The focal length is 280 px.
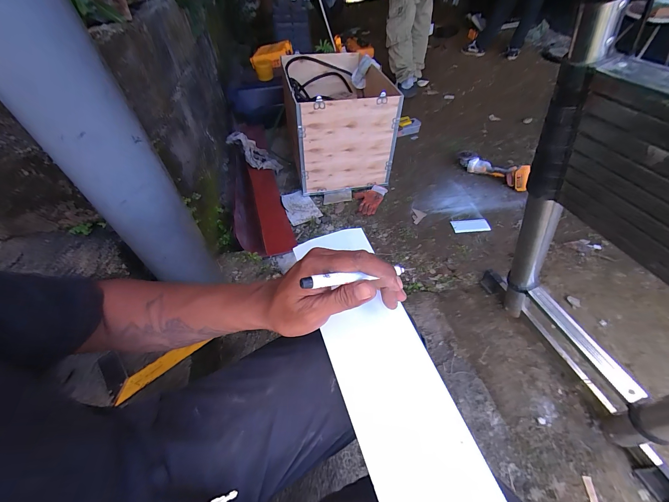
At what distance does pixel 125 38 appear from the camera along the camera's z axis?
70.3 centimetres

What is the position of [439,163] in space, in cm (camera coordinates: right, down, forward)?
(59.5, -49.9, 159.9)

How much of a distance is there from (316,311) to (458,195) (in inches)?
53.68

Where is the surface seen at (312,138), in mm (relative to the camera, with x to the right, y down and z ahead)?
(-96, -497, 1245)

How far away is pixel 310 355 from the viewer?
1.032 ft

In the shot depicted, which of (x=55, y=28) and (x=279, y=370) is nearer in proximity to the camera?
(x=279, y=370)

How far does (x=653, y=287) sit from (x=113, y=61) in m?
1.761

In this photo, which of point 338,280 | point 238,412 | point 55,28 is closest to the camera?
point 338,280

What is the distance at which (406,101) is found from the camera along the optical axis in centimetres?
195.6

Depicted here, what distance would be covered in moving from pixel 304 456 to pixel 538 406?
30.83 inches

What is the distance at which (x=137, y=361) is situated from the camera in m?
0.608

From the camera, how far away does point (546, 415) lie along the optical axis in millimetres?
767

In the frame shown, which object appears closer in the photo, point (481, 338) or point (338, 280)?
point (338, 280)

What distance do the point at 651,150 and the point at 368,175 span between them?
3.810ft

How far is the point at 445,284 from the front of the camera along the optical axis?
1.082 meters

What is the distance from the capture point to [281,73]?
192.0cm

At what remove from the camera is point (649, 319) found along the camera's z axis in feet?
3.092

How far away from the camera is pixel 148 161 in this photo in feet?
1.831

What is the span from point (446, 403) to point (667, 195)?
39.4cm

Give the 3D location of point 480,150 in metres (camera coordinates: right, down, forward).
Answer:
(0.841, -0.581, 1.623)

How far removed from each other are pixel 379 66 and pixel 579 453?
5.646 feet

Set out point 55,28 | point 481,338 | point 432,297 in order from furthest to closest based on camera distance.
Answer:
point 432,297, point 481,338, point 55,28
